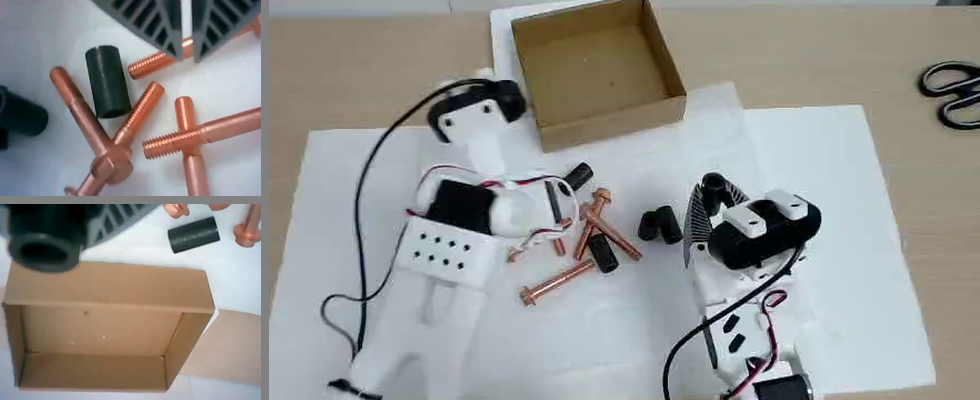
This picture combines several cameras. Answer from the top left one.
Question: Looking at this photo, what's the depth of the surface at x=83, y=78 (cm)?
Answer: It's 20.1 centimeters away.

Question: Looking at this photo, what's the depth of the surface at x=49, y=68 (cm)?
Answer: It's 20.1 centimeters away.

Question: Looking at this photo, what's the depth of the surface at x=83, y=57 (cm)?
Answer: It's 20.1 centimeters away.

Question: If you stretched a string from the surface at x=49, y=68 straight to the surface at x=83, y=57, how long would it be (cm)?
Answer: I'd say 3.8 centimeters.

